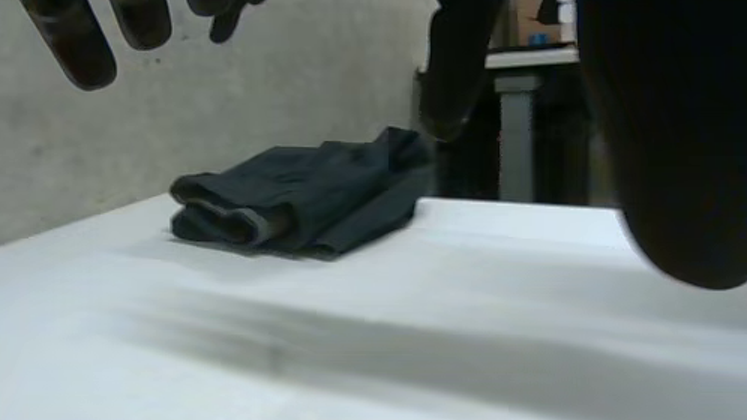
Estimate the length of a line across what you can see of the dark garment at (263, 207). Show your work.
Actual size ≈ 28.4 cm
Edges: (173, 223), (430, 179)
Apparent size = sqrt((430 - 173)^2 + (223 - 179)^2) = 261 px
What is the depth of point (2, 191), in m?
0.733
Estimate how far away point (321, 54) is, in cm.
131.0
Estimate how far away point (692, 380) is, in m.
0.315
